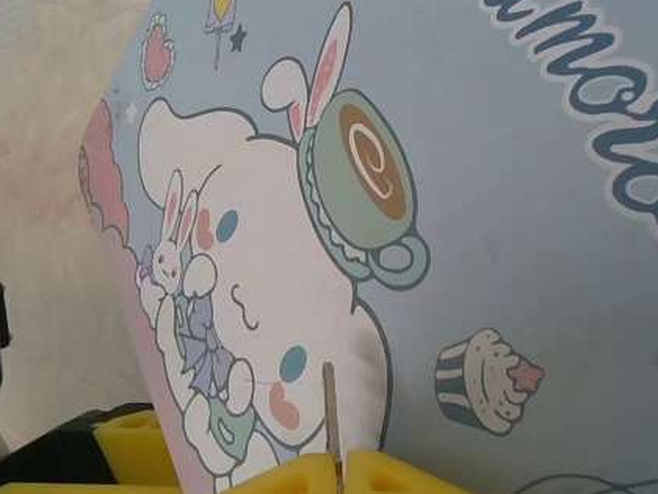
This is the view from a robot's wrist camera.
Relative to the camera, is pixel (30, 265) nearer than pixel (414, 457)? Answer: No.
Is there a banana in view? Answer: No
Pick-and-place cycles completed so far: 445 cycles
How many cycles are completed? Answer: So far, 445 cycles have been completed.
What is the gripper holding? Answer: A thin brown stick
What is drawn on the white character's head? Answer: A green cup with bunny ears
Which object, pixel (470, 452) or pixel (303, 278), has more distance to the camera? Answer: pixel (303, 278)
What distance is there between pixel (30, 265) and the spot at (541, 190) (centimetres)? Just the number. Answer: 38
